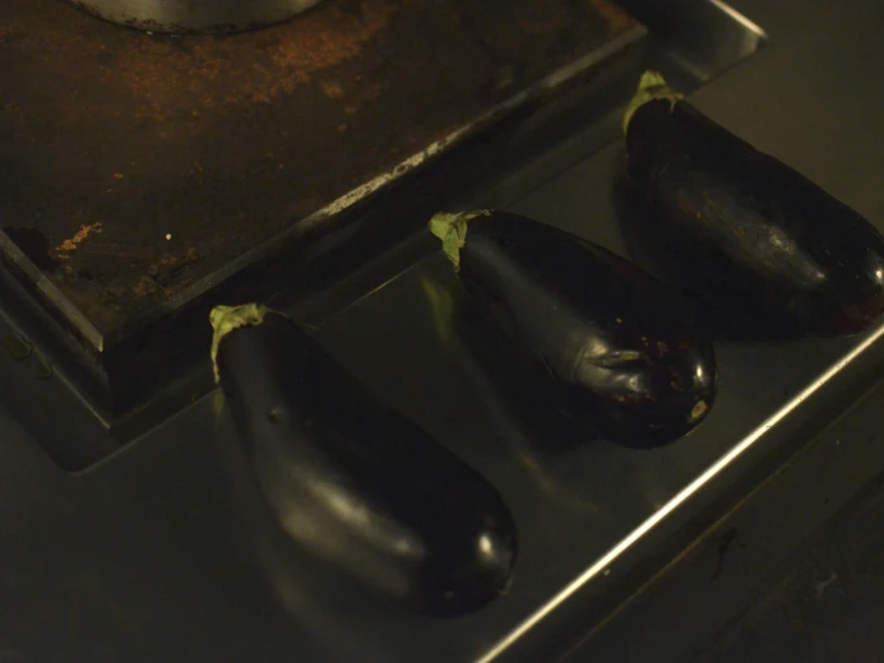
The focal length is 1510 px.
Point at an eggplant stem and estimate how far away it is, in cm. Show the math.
Position in the image: (232, 323)
Endpoints: (209, 357), (251, 304)
Size in pixels = sqrt((251 - 209)**2 + (357 - 304)**2) = 68 px
Actual size ~ 3.4 cm
Distance = focal length * actual size / size in pixels = 1510 * 3.4 / 68 = 75.5 cm
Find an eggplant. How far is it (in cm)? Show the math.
Position in the image: (359, 472)
Endpoints: (211, 321), (491, 599)
Size in pixels = sqrt((491 - 211)**2 + (599 - 321)**2) = 395 px
Actual size ~ 18.6 cm
Distance = focal length * actual size / size in pixels = 1510 * 18.6 / 395 = 71.1 cm
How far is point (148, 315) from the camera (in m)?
0.80
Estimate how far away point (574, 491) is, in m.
0.79
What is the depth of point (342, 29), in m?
0.95
